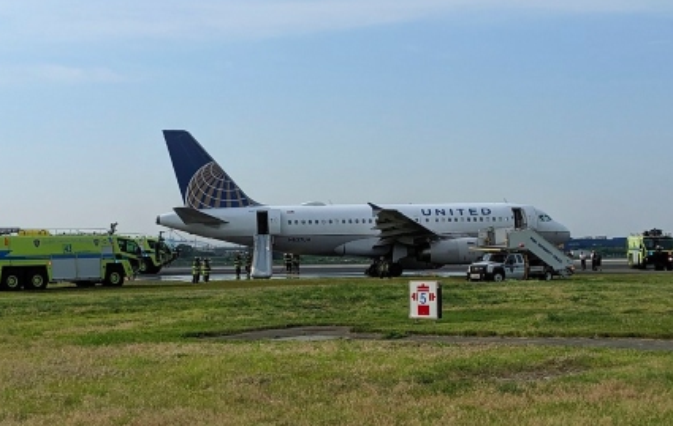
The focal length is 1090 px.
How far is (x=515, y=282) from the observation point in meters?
45.9

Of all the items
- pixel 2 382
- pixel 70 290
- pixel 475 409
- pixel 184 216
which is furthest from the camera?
pixel 184 216

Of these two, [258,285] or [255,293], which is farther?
[258,285]

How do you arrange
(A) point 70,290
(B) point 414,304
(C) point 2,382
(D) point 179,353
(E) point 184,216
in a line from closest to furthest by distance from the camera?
1. (C) point 2,382
2. (D) point 179,353
3. (B) point 414,304
4. (A) point 70,290
5. (E) point 184,216

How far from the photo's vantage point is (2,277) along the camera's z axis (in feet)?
159

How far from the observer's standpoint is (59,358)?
19.1 metres

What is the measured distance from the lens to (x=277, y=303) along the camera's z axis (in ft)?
110

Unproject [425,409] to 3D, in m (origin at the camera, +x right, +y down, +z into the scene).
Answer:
(1.03, 2.27, 12.64)

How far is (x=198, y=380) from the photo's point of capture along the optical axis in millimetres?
15733

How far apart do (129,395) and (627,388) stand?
647 cm

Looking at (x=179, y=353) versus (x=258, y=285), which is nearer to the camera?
(x=179, y=353)

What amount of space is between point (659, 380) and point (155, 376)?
23.9 feet

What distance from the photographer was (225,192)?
6216 centimetres

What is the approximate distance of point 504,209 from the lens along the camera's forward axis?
202 feet

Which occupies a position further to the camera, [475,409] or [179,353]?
[179,353]

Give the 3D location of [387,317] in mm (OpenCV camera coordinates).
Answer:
(1260, 2592, 27087)

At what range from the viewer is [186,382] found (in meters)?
15.7

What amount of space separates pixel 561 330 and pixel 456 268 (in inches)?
2087

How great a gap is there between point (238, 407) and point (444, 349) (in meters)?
6.64

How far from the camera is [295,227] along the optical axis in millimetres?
60343

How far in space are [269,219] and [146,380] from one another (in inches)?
1745

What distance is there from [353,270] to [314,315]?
153ft

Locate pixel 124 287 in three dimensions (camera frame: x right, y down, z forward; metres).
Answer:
(-9.54, 3.34, 49.49)
